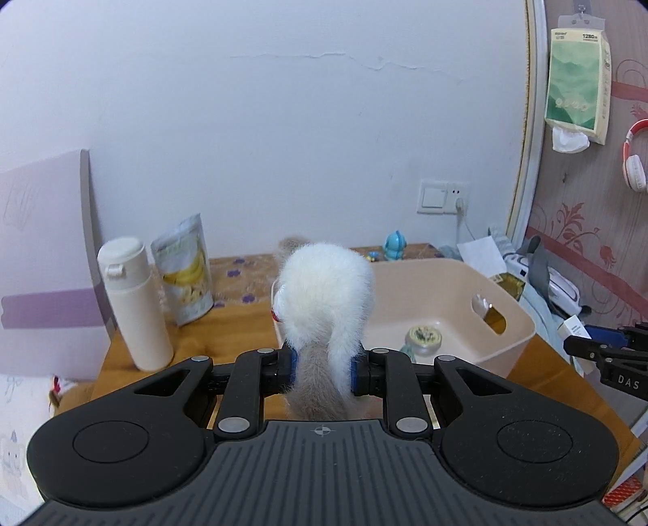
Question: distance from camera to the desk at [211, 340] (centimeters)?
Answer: It's about 43.3 centimeters away.

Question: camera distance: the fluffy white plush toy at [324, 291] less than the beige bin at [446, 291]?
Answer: yes

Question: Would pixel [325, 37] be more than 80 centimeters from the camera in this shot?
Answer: no

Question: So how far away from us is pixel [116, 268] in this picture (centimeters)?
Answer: The depth is 28.0 centimeters.

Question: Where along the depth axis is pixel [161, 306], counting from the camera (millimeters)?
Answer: Roughly 496 millimeters.

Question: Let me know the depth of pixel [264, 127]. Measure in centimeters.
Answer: About 57.7 centimeters.

